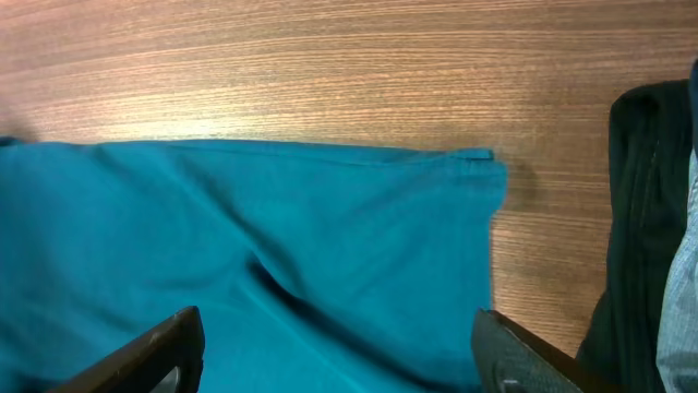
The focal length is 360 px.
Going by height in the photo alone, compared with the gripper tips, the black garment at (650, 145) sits higher.
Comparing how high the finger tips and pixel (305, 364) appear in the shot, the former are higher.
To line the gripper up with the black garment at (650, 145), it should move 16.8cm right and 1.6cm up.
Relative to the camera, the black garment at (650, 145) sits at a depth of 19.3cm.
